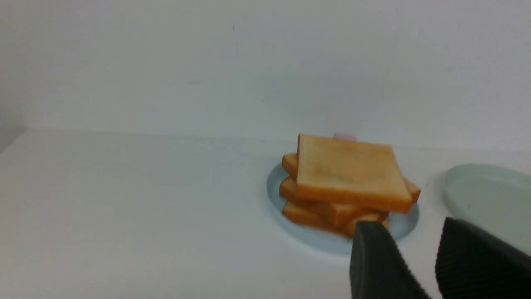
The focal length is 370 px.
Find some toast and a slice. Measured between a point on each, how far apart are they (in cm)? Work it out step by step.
Toast: at (347, 170), depth ~ 42.0 cm
Slice: at (299, 215), depth ~ 42.1 cm
Gap across the image ~ 7.3 cm
Depth gap = 42.1 - 42.0 = 0.1 cm
Distance = sqrt(gap across the image**2 + depth gap**2) = sqrt(7.3**2 + 0.1**2) = 7.3 cm
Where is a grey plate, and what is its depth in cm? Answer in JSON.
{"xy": [321, 240], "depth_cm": 39.4}
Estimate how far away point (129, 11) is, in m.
0.50
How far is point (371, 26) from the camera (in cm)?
54.5
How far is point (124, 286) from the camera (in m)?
0.33
